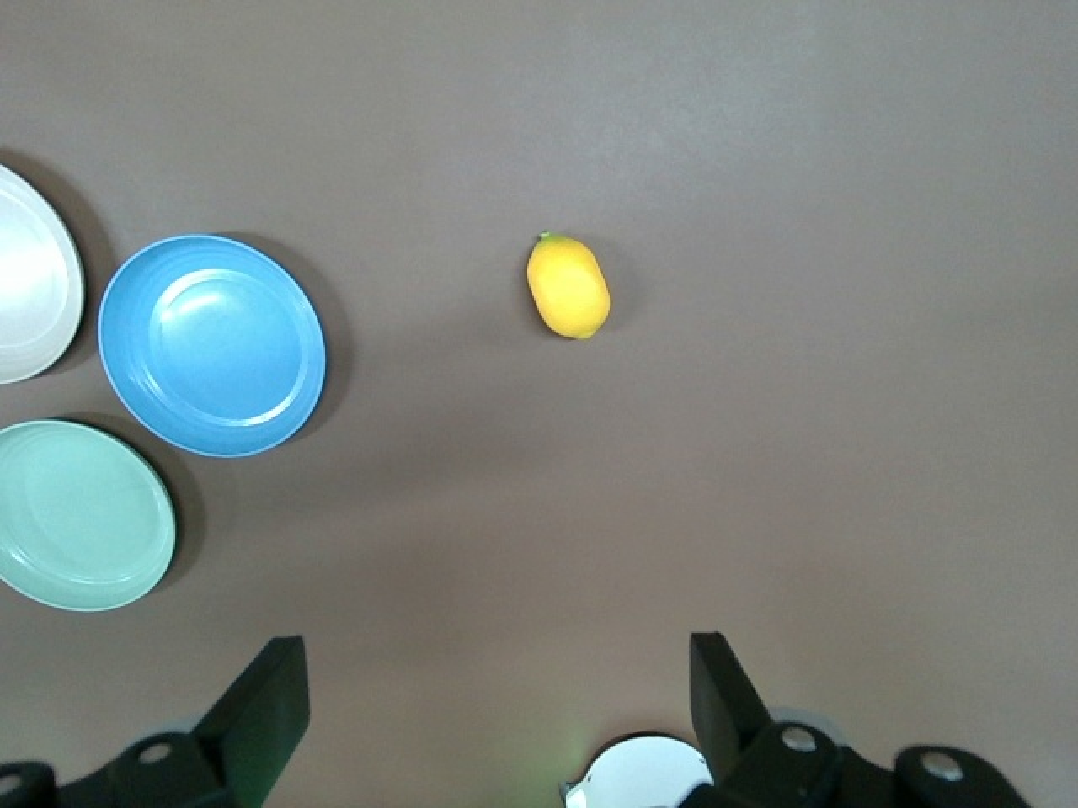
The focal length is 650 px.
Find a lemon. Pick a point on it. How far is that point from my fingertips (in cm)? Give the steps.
Where the fingertips would meet: at (500, 643), depth: about 16.4 cm
Lemon: at (566, 281), depth: about 49.9 cm
Ahead = object depth - fingertip depth = 49.9 - 16.4 = 33.5 cm
Right of the fingertips: about 2.9 cm
Down from the fingertips: about -15.5 cm
Straight-line distance = sqrt(ahead^2 + right^2 + down^2) = sqrt(33.5^2 + 2.9^2 + (-15.5)^2) = 37.0 cm
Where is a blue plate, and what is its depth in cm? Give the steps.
Location: (211, 340)
Edges: (127, 261), (296, 430)
Apparent size = sqrt((296 - 127)^2 + (430 - 261)^2) = 239 px
Real size: about 20.1 cm
Depth = focal length * real size / apparent size = 650 * 20.1 / 239 = 54.7 cm
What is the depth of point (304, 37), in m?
0.518
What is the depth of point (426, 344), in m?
0.588
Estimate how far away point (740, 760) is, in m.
0.106
